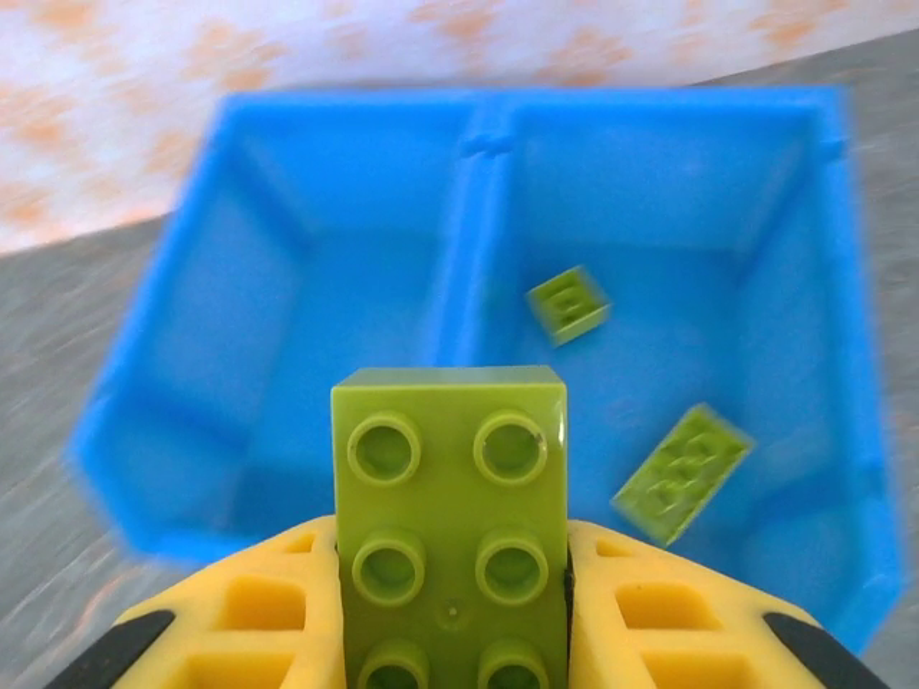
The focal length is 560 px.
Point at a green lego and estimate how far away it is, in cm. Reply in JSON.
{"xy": [450, 531], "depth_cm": 7.4}
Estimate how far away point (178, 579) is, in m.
0.313
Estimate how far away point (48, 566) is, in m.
0.329
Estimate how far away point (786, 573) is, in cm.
22.4
